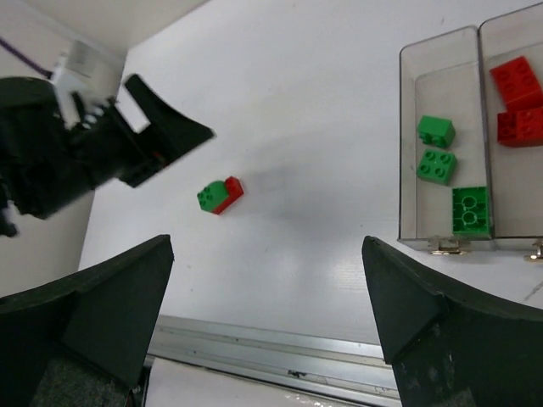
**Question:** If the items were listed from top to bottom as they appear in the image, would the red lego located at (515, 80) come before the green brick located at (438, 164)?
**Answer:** Yes

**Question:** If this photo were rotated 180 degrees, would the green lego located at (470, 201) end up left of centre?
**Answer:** Yes

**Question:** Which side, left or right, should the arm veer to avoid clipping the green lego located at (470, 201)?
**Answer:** Left

